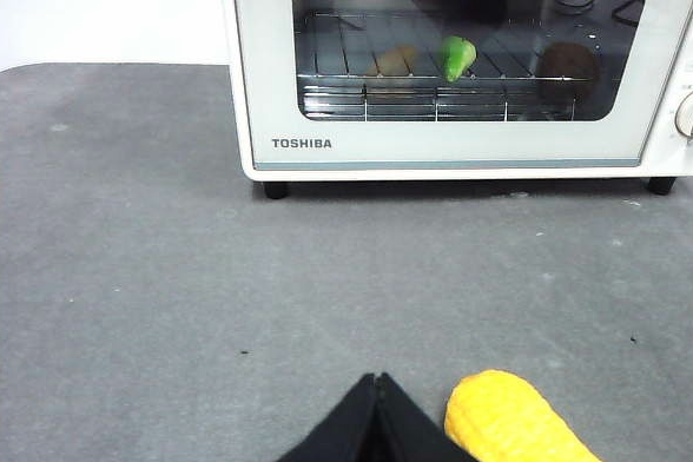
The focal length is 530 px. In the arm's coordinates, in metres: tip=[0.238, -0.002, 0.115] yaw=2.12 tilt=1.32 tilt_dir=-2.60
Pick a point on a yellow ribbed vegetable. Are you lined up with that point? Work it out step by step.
Yellow ribbed vegetable: at (521, 434)
Spot straight below the gripper: below the image
Gap right in the image ~ 0.056 m
Gap up in the image ~ 0.046 m
Image right, in the arm's axes = (cos(yaw), sin(yaw)) = (cos(2.12), sin(2.12)) = (-0.522, 0.853)
Image up, in the arm's axes = (-sin(yaw), cos(yaw)) = (-0.853, -0.522)
Move = gap right * image right + gap up * image up = 0.056 * (-0.522, 0.853) + 0.046 * (-0.853, -0.522) = (-0.068, 0.024) m
Target = tip + move = (0.238, -0.002) + (-0.068, 0.024) = (0.170, 0.022) m
Distance to move = sqrt((-0.068)**2 + 0.024**2) = 0.072 m
Lined up (within 0.02 m)? 0.072 >= 0.02, so no
